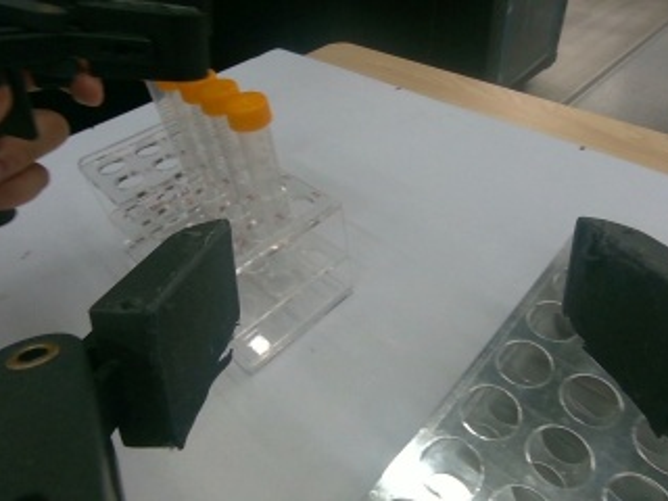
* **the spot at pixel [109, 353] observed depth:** 71mm
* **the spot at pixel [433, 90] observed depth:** 508mm
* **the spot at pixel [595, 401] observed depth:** 141mm
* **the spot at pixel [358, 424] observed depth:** 222mm
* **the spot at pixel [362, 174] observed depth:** 372mm
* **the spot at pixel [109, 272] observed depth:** 320mm
